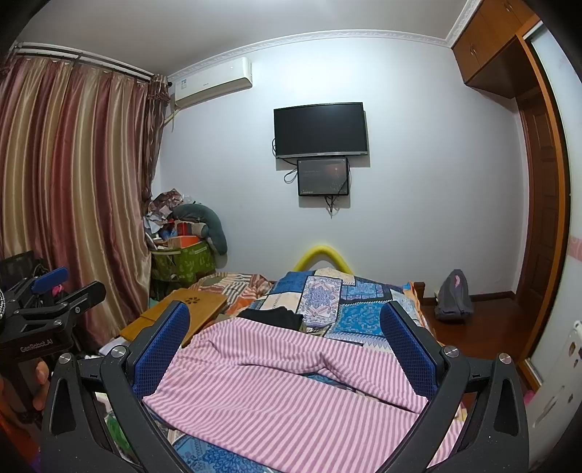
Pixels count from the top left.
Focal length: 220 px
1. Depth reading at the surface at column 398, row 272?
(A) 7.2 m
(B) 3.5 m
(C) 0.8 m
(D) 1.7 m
(D)
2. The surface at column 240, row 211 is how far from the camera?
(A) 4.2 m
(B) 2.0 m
(B)
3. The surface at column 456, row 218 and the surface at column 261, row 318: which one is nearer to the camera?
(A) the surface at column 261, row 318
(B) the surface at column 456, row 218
(A)
